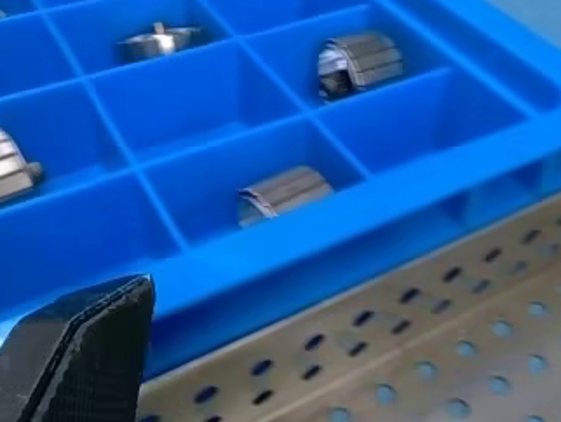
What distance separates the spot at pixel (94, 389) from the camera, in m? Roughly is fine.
0.08
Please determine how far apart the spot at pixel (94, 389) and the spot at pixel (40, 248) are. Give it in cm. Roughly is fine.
12
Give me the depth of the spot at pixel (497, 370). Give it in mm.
188
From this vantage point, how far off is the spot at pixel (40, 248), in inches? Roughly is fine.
7
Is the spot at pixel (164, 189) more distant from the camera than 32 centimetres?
No.
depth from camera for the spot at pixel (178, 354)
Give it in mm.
151
